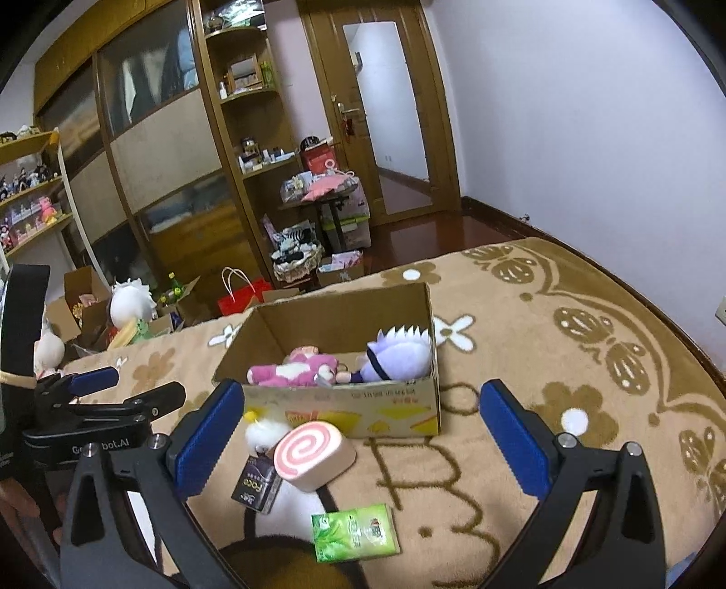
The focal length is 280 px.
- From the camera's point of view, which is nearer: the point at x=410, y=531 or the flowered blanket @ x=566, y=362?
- Between the flowered blanket @ x=566, y=362 and the point at x=410, y=531, the nearer to the camera turns out to be the point at x=410, y=531.
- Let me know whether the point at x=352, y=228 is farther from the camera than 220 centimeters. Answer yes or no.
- No.
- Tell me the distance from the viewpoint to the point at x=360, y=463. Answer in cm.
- Seen from the camera, the point at x=360, y=463 lies at a depth of 27.6 centimeters.
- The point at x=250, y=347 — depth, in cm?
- The z-distance from the camera to the point at x=250, y=347 is 36.0 centimeters.
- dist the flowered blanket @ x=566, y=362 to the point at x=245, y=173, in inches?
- Taking depth into account, the flowered blanket @ x=566, y=362 and the point at x=245, y=173 are 58.2 inches apart.
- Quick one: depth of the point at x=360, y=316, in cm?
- The range from the camera to the point at x=360, y=316 is 37.0 centimeters.
